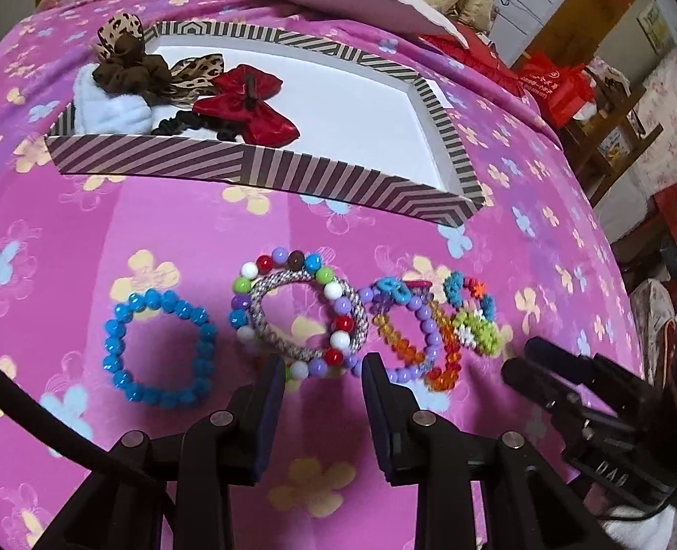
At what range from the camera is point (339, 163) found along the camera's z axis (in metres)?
0.172

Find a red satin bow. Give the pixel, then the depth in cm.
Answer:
(247,101), 19.6 cm

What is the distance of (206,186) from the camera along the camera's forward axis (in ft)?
0.581

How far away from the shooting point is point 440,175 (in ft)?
0.879

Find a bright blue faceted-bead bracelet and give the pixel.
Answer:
[160,348]

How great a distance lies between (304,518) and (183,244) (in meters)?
0.164

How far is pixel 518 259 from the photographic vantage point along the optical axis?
269 mm

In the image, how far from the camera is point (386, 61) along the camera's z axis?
29.7 centimetres

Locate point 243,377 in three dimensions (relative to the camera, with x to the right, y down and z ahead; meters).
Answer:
(-0.047, 0.051, 0.138)

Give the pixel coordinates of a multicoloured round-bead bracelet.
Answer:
(298, 314)

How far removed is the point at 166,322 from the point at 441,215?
0.206 metres

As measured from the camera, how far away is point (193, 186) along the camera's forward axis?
6.85 inches

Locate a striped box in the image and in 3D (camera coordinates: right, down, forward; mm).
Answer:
[349,187], at (8, -58, 194)

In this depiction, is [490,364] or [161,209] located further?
[490,364]

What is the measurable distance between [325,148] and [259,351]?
0.168 m

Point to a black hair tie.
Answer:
(178,126)

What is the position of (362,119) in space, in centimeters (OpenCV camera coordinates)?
(2.5, -15.3, 26.8)

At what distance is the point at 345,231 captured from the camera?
0.657 feet

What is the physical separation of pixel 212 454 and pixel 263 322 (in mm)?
91

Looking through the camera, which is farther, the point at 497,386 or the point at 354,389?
the point at 497,386

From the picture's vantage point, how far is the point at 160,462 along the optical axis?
0.191ft

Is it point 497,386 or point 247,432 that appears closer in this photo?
point 247,432

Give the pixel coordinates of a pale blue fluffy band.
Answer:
(115,106)
